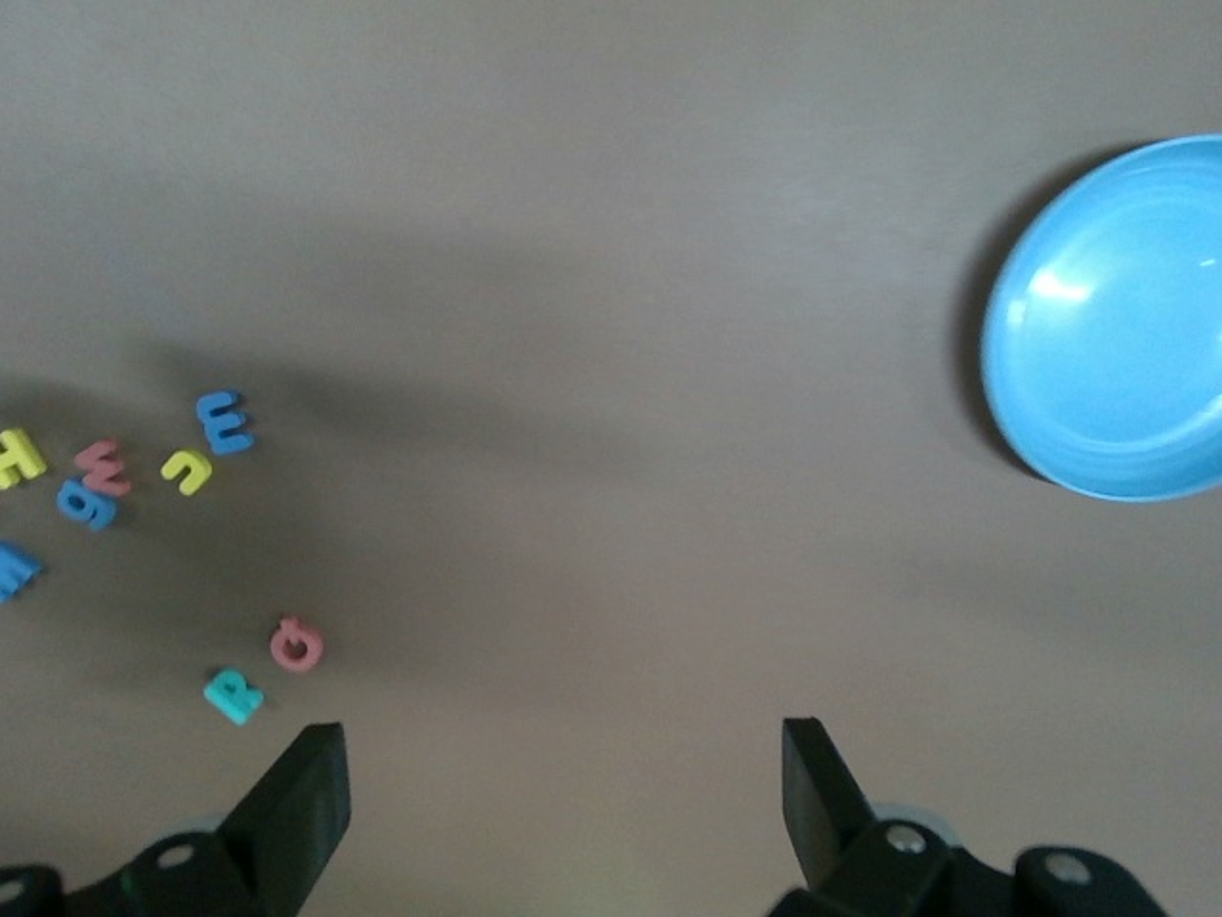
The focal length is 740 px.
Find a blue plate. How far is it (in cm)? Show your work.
Pixel: (1100, 362)
Edges: (1101, 167), (1101, 497)
Size in the image = 497 - 167 = 330 px
Physical size ≈ 18.2 cm
Depth = focal length × physical size / size in the image = 740 × 18.2 / 330 = 40.8 cm
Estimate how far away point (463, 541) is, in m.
0.470
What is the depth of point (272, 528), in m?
0.471
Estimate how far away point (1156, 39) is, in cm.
37.7
